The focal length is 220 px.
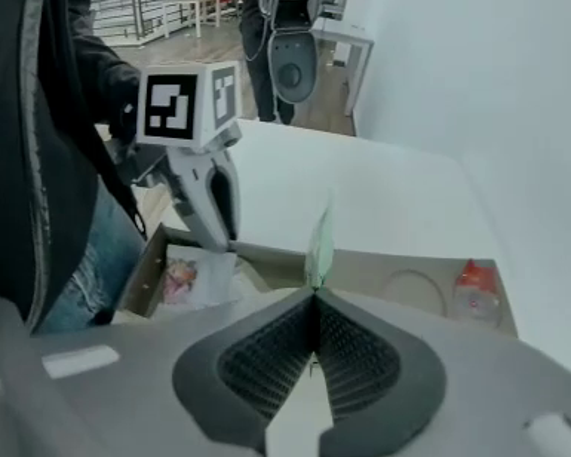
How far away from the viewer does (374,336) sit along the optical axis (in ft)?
0.230

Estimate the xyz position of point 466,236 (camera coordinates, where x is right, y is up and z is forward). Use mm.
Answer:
(326, -30, 336)

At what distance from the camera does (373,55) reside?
4.422 feet

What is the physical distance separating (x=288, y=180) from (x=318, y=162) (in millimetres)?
77

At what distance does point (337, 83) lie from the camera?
239.5 cm

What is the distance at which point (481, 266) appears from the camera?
0.745 feet

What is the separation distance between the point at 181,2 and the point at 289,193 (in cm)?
554.7

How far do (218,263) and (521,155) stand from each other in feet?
1.762

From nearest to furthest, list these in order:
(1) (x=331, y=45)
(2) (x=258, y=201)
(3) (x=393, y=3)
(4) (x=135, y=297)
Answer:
(4) (x=135, y=297) < (2) (x=258, y=201) < (3) (x=393, y=3) < (1) (x=331, y=45)

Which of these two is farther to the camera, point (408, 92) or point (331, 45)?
point (331, 45)

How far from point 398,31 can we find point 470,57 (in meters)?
0.809

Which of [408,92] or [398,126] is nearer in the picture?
[408,92]

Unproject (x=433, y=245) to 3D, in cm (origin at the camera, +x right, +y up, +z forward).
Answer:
(24.2, -3.8, 32.7)

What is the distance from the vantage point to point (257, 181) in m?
0.386

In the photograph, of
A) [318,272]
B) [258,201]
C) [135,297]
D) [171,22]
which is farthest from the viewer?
[171,22]

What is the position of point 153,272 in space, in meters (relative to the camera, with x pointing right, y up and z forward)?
(-0.153, -0.055, 0.253)

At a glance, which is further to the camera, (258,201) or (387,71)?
(387,71)

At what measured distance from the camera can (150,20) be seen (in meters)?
3.004

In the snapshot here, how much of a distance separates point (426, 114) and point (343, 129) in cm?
132.7

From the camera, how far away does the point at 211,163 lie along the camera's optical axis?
0.222 metres

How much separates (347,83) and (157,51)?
3.325 m

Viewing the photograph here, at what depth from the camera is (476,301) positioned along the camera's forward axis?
210mm

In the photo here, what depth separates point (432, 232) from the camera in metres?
0.341
